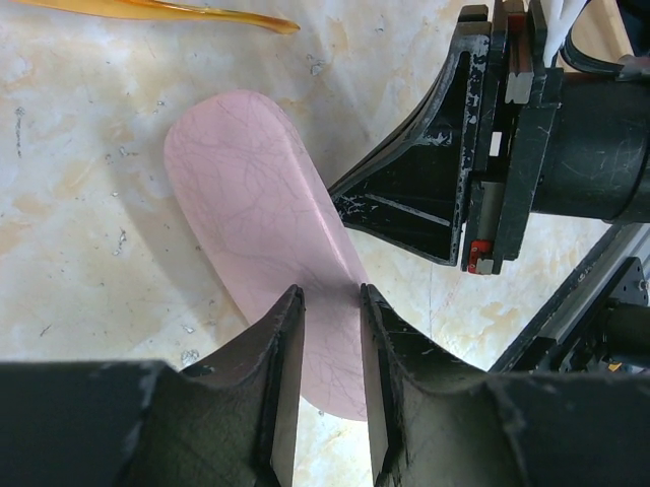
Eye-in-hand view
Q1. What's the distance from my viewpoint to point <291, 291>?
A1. It's roughly 13.6 cm from the lens.

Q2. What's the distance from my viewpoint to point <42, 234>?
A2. It's roughly 16.0 cm from the lens.

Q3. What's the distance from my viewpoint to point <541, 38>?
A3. It's roughly 12.2 cm from the lens.

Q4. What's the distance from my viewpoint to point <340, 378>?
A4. It's roughly 16.6 cm from the lens.

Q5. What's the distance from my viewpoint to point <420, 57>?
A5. It's roughly 26.9 cm from the lens.

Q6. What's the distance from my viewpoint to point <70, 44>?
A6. It's roughly 16.2 cm from the lens.

